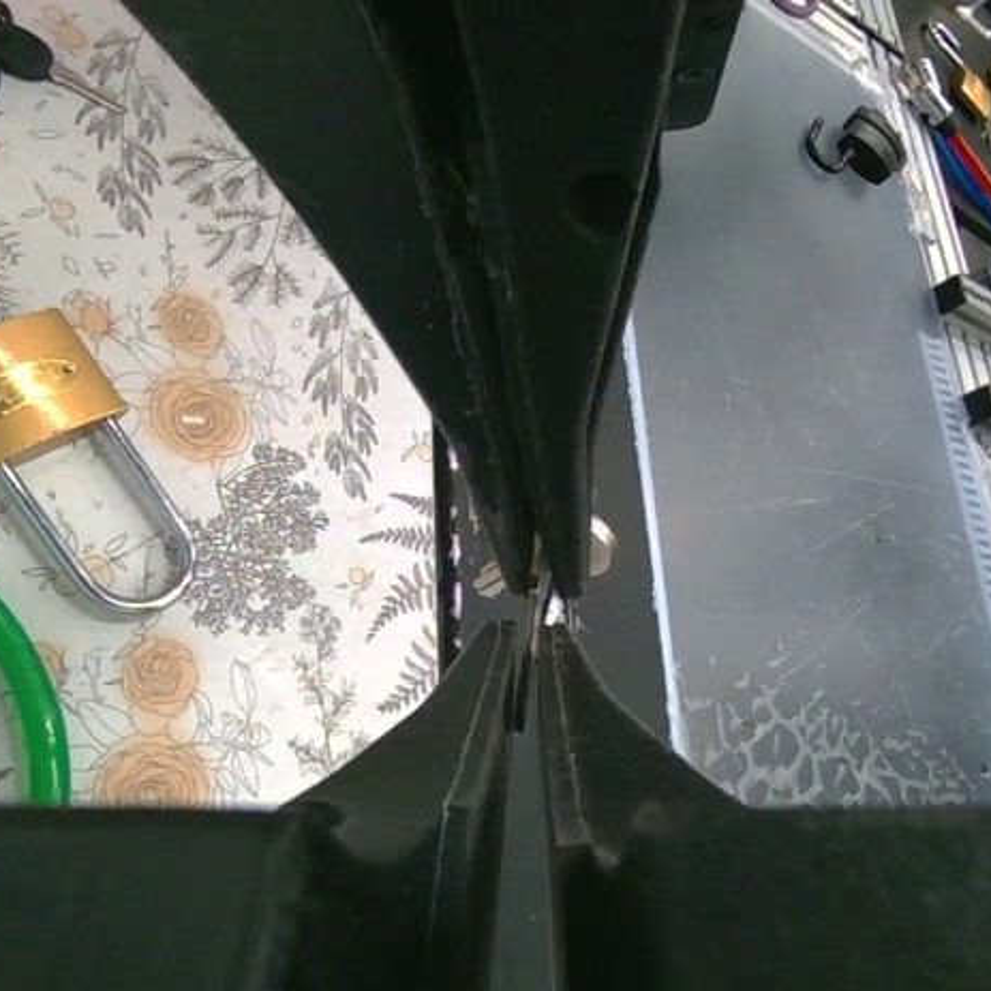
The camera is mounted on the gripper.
### Reading the picture as a north-up map, is the brass padlock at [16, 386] further north than the key at [26, 58]?
no

### If the two vertical halves of the frame changed places, would the brass padlock be found to the left of the centre line?
no

### Is the brass padlock's pixel x-coordinate less than half the image width?
yes

### If the image is covered over from the top downward, is the key at [26, 58] hidden before the brass padlock?
yes

